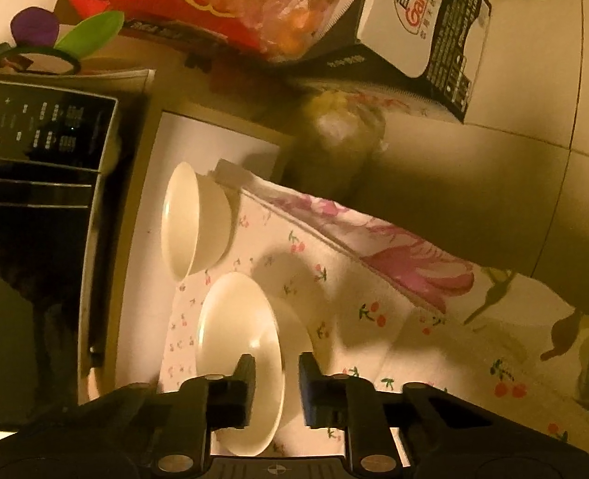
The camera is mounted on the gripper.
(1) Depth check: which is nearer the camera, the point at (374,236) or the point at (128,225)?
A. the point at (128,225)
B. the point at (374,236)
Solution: B
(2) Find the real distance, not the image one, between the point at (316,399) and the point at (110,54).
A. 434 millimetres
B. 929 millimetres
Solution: A
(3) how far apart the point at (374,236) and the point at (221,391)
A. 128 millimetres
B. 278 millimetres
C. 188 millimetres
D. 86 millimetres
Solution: A
